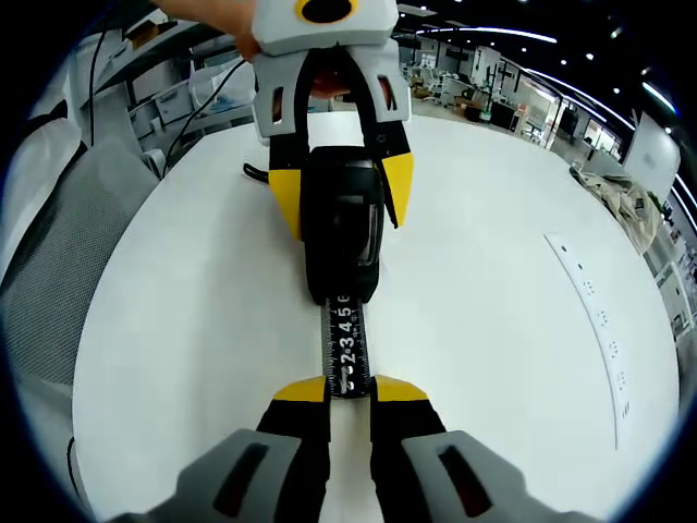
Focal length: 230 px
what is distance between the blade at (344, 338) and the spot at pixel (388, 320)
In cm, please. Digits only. 3.6
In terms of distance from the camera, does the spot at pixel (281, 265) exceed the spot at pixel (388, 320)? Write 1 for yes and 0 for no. 1
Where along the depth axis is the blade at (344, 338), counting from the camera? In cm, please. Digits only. 12.9
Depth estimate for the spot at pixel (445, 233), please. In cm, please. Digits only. 20.5
